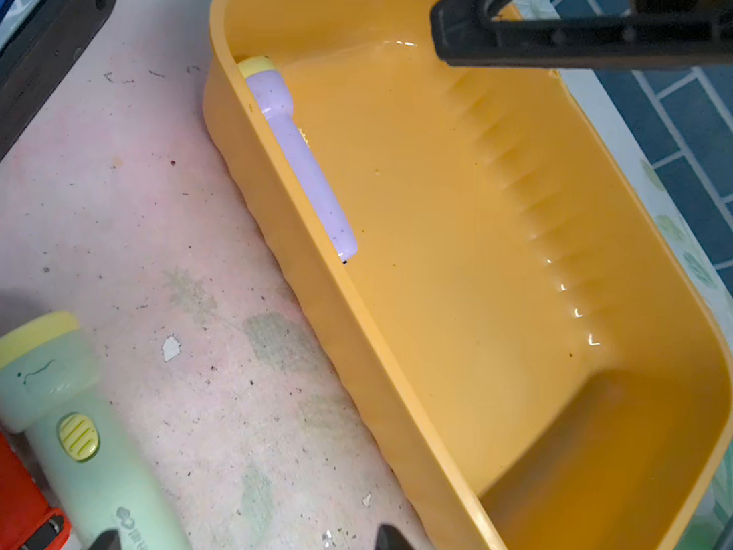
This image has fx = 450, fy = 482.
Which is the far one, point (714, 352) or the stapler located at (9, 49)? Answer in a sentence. Point (714, 352) lies farther out.
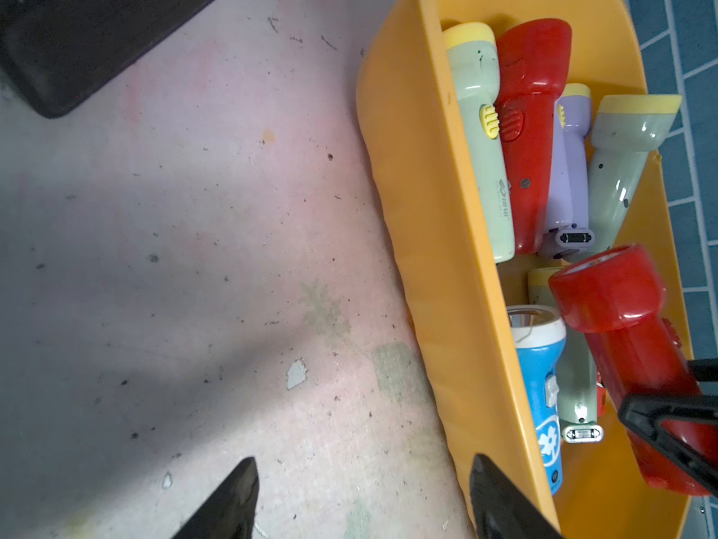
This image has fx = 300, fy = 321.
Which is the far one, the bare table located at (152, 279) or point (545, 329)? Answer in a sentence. Point (545, 329) lies farther out.
